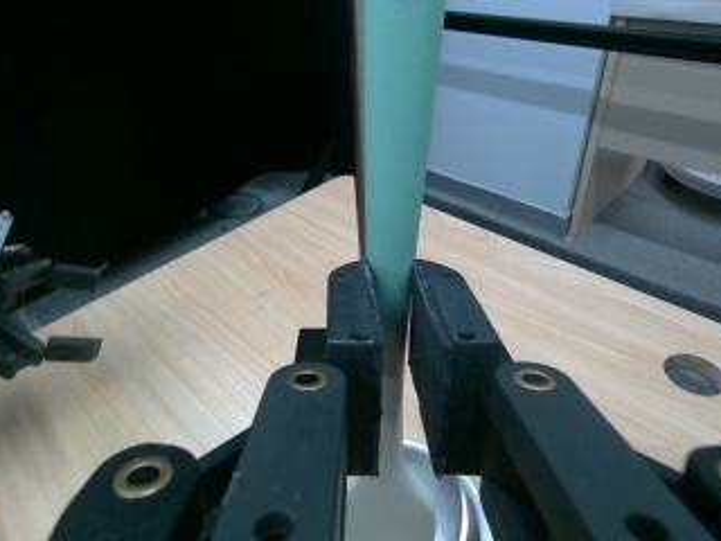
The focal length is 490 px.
(1) How far into the scene is the teal handle located at column 395, row 136, counting from the camera? (Unit: centimetres) Answer in JSON.
Solution: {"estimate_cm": 8.0}
(2) camera to the point at column 548, row 269 distance pls
(Unit: centimetres) Answer in JSON.
Solution: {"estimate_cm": 58.3}
(3) Between the point at column 104, row 194 and the teal handle located at column 395, row 136, how far is it? (Unit: centimetres) Answer in JSON.
Solution: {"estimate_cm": 163.1}
(4) Could you work out the distance between the point at column 163, row 474 and the point at column 246, row 244? (Unit: centimetres) Answer in JSON.
Solution: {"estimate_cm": 62.8}
(5) What is the depth value of the point at column 134, row 240? (Unit: centimetres) Answer in JSON.
Solution: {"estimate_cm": 162.2}
(6) Seen from the camera, which is farther off, the point at column 104, row 194 or the point at column 246, row 244? Answer in JSON.
Solution: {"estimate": "point at column 104, row 194"}
